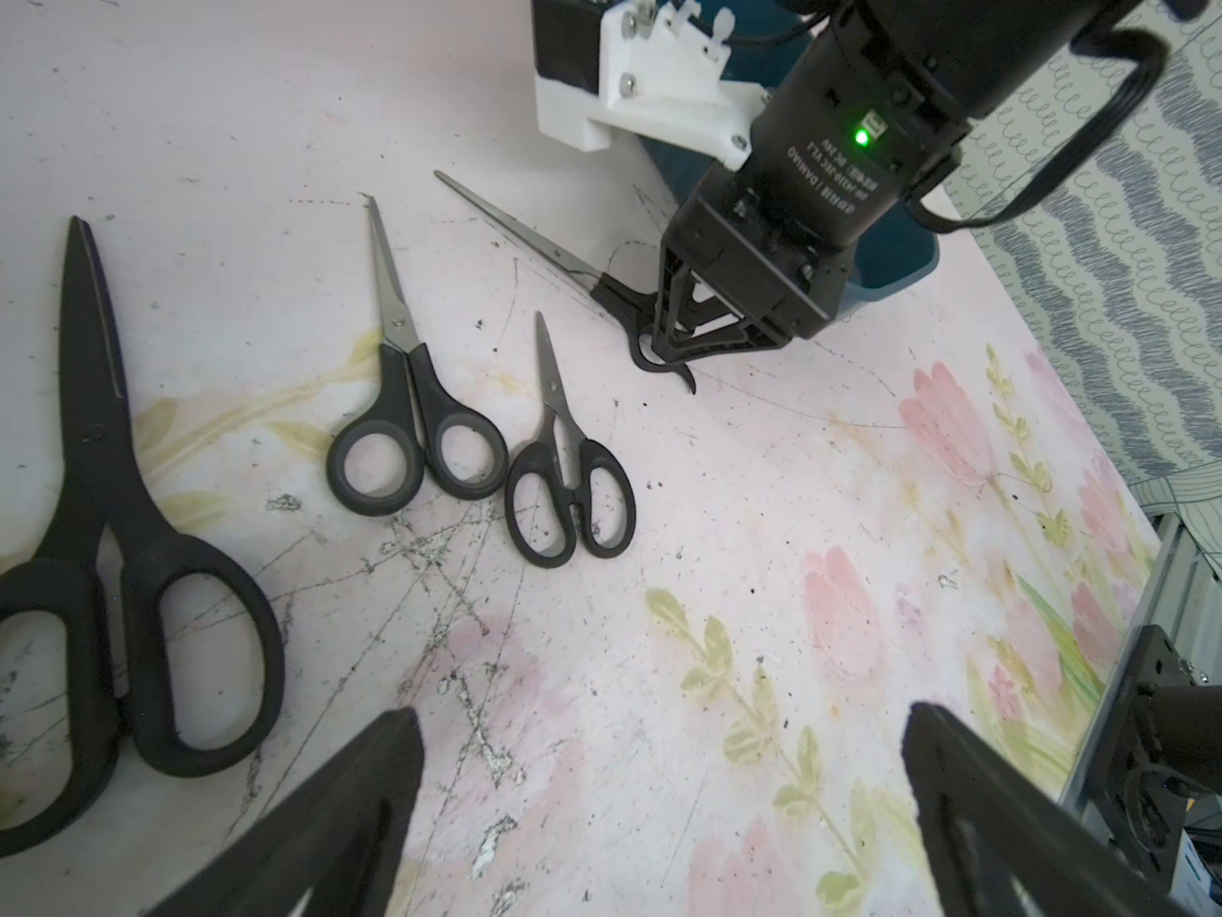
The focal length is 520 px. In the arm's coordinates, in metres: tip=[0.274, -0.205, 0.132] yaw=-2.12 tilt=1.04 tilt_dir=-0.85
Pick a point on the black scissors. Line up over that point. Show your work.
Black scissors: at (53, 584)
Spot straight below the gripper: (518, 742)
Offset right in the picture ≈ -0.133 m
Offset up in the picture ≈ 0.035 m
Picture right, in the arm's axes = (cos(yaw), sin(yaw)) = (cos(-2.12), sin(-2.12)) = (-0.522, -0.853)
Picture up, in the arm's axes = (-sin(yaw), cos(yaw)) = (0.853, -0.522)
Move = offset right × picture right + offset up × picture up = -0.133 × (-0.522, -0.853) + 0.035 × (0.853, -0.522) = (0.099, 0.095) m
New position = tip + move = (0.274, -0.205) + (0.099, 0.095) = (0.373, -0.110) m
Distance to move = √(0.099² + 0.095²) = 0.137 m
Lined up before the move (within 0.02 m)? 0.137 ≥ 0.02, so no
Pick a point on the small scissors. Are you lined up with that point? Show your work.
Small scissors: at (537, 460)
Spot straight below the gripper: (518, 742)
Offset right in the picture ≈ -0.007 m (measured in the arm's xy plane; from this camera angle, the point appears right of the landing spot)
Offset up in the picture ≈ 0.102 m
Picture right, in the arm's axes = (cos(yaw), sin(yaw)) = (cos(-2.12), sin(-2.12)) = (-0.522, -0.853)
Picture up, in the arm's axes = (-sin(yaw), cos(yaw)) = (0.853, -0.522)
Move = offset right × picture right + offset up × picture up = -0.007 × (-0.522, -0.853) + 0.102 × (0.853, -0.522) = (0.091, -0.047) m
New position = tip + move = (0.274, -0.205) + (0.091, -0.047) = (0.365, -0.252) m
Distance to move = √(0.091² + (-0.047)²) = 0.102 m
Lined up (within 0.02 m)? 0.102 ≥ 0.02, so no
